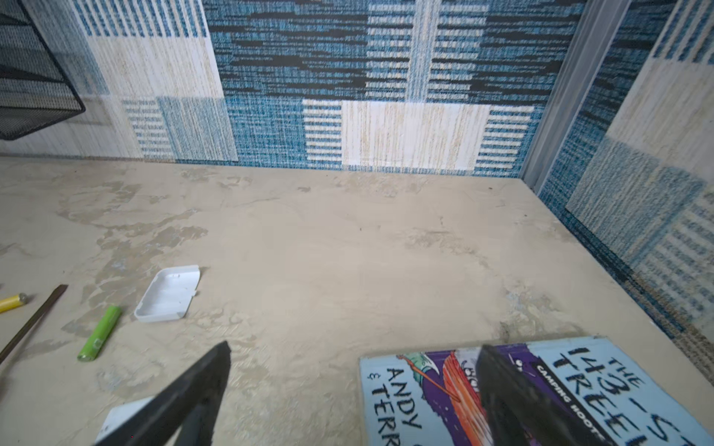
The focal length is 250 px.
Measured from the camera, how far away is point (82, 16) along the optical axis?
0.40m

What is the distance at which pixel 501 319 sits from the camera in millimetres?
230

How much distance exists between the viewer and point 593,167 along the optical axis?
0.35 m

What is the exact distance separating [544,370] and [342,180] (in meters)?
0.34

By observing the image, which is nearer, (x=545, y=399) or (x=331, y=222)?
(x=545, y=399)

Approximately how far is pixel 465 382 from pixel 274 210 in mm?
290

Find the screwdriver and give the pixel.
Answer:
(34, 320)

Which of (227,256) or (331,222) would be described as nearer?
(227,256)

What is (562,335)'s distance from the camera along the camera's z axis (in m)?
0.22

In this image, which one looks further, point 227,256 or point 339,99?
point 339,99

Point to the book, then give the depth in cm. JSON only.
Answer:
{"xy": [436, 398], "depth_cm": 16.0}

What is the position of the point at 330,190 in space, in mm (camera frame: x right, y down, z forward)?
(-36, -43, 404)

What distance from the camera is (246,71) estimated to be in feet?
1.40

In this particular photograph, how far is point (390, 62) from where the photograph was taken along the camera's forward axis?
405 mm

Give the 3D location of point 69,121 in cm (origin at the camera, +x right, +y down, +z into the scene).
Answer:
(-55.2, -17.9, 48.9)

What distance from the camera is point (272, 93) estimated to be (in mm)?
442

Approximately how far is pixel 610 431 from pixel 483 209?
26.2 cm

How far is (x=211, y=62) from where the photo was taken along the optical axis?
1.390 ft

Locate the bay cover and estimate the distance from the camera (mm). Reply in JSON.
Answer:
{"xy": [167, 294], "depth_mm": 241}

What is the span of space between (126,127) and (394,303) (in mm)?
591
